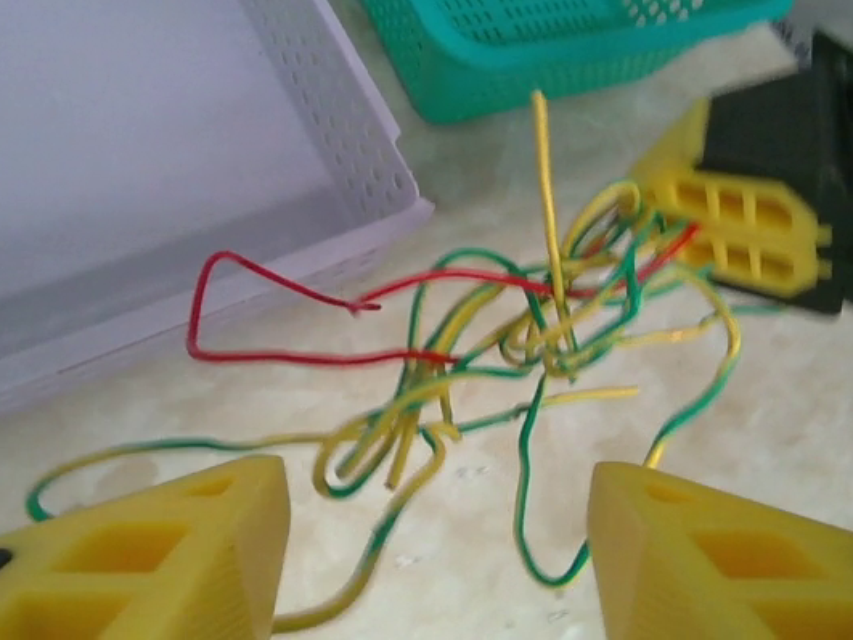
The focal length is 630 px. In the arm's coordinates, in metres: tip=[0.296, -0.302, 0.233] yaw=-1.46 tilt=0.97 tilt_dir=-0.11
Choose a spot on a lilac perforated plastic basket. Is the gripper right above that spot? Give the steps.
Lilac perforated plastic basket: pixel (153, 94)
Where the gripper would land: (287, 552)
Offset right in the image ≈ -0.102 m
Offset up in the image ≈ 0.230 m
Image right, in the arm's axes = (cos(yaw), sin(yaw)) = (cos(-1.46), sin(-1.46)) = (0.111, -0.994)
Image up, in the arm's axes = (-sin(yaw), cos(yaw)) = (0.994, 0.111)
Move = offset right × image right + offset up × image up = -0.102 × (0.111, -0.994) + 0.230 × (0.994, 0.111) = (0.217, 0.127) m
Goal = tip + move = (0.296, -0.302) + (0.217, 0.127) = (0.513, -0.175) m
Distance to move = √(0.217² + 0.127²) = 0.251 m
Lined up (within 0.02 m)? 0.251 ≥ 0.02, so no
